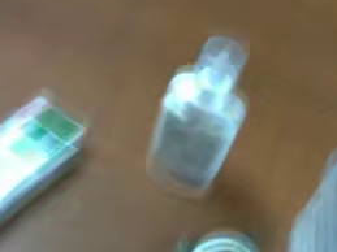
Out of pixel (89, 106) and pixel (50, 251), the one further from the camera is pixel (89, 106).
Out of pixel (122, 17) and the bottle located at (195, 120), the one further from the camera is pixel (122, 17).
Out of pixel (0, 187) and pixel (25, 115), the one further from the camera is pixel (25, 115).
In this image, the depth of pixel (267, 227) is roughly 366mm.
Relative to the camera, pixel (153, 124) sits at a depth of 417mm.
